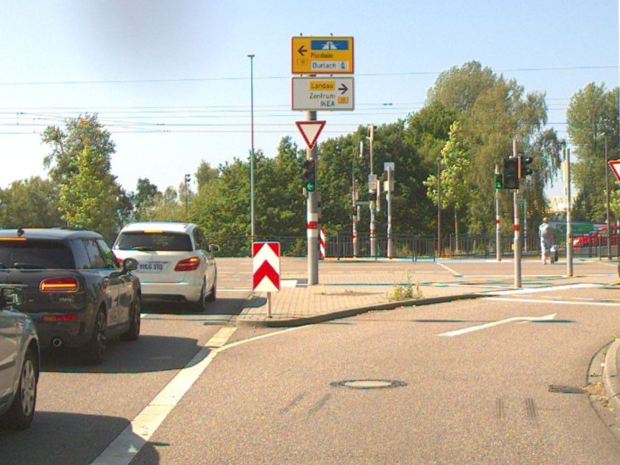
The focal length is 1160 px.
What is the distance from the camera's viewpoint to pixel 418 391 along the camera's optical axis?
1101cm

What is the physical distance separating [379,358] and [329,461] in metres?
5.99

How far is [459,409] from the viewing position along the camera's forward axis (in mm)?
9802

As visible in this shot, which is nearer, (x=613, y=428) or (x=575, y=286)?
(x=613, y=428)

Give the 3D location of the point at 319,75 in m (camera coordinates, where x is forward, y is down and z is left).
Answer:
(30.52, -3.91, -0.25)

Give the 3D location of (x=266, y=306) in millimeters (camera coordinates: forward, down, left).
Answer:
(21093, 1270, 797)

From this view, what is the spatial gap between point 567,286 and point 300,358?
647 inches

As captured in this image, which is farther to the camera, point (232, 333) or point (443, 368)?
point (232, 333)

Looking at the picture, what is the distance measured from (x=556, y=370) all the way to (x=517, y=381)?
3.75 feet

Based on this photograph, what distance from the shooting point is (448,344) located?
50.5 ft

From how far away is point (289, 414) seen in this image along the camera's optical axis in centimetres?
969

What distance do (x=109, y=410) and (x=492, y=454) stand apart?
140 inches

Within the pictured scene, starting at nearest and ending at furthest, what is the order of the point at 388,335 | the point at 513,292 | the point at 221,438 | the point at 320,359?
1. the point at 221,438
2. the point at 320,359
3. the point at 388,335
4. the point at 513,292

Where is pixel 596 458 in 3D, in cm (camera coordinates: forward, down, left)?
(779, 145, -194)

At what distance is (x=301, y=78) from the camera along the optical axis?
3271 centimetres

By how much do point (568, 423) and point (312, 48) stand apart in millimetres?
22300

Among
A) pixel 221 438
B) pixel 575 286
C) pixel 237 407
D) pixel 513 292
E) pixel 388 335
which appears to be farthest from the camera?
pixel 575 286

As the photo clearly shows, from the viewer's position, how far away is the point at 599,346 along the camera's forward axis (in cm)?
1509

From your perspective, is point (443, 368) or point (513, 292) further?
point (513, 292)

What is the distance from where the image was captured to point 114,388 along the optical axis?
11.3 meters

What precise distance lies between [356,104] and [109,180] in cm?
4407

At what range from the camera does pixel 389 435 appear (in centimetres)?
863

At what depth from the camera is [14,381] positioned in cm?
831
